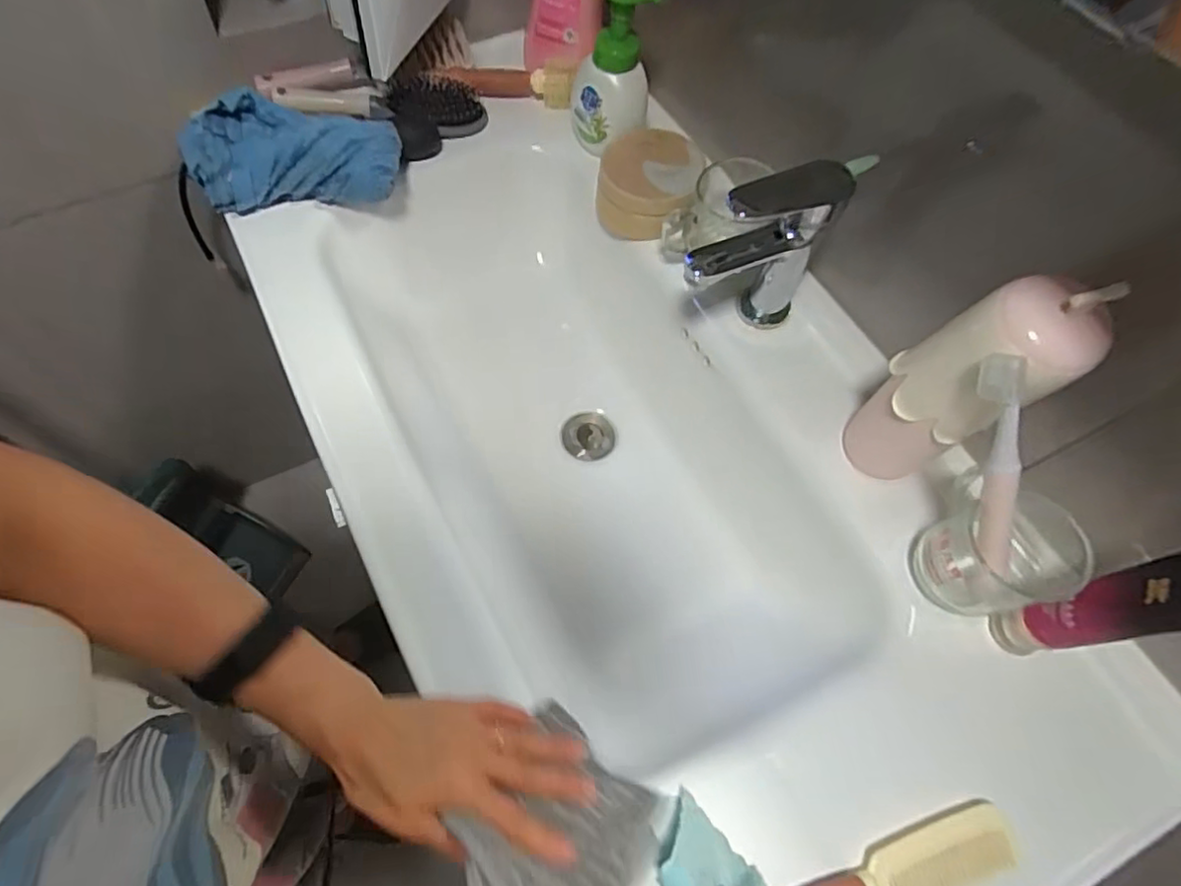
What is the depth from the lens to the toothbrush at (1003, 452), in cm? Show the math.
Edge pixels: (1001, 354), (996, 576)
Actual size across the line of sight ≈ 14.4 cm
Apparent size = √((1001 − 996)² + (576 − 354)²) = 222 px
Focal length ≈ 600 px
Depth = focal length × actual size ÷ apparent size = 600 × 14.4 ÷ 222 = 38.9 cm
